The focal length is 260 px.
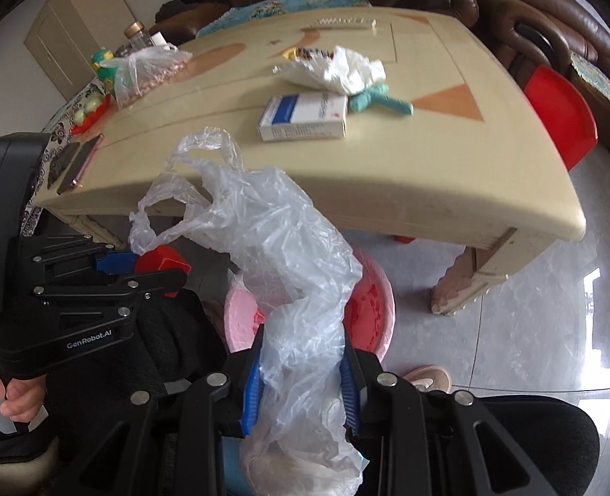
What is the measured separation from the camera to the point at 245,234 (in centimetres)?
10.2

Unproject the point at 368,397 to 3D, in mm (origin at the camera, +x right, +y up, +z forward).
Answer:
(20, -47, 70)

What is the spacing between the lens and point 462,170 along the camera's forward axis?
197mm

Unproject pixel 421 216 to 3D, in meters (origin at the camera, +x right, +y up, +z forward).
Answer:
(0.116, 0.033, 0.238)

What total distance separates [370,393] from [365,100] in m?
0.27

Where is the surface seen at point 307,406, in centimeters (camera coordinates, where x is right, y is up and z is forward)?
(0.1, -5.7, 8.1)

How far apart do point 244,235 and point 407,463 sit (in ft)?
0.31

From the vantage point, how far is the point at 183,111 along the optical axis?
35.2cm

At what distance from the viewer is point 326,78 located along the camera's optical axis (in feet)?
0.69

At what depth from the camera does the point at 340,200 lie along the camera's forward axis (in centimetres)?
24.5

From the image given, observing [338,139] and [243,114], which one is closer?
[338,139]

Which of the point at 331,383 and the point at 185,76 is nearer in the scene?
the point at 331,383

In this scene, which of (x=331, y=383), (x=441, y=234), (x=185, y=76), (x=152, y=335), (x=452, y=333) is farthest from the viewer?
(x=452, y=333)

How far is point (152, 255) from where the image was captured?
16.5 cm

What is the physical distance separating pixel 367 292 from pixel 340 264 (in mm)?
341

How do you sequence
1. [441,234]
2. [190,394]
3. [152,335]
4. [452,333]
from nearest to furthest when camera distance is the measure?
[190,394] → [441,234] → [152,335] → [452,333]

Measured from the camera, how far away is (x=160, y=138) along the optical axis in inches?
12.98

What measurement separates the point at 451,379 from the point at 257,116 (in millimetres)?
614

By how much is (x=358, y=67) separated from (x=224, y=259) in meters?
0.67

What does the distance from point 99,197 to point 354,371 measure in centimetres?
49.1

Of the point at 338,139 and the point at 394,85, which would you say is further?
the point at 394,85

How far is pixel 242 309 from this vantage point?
1.395 ft

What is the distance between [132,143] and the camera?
0.35m
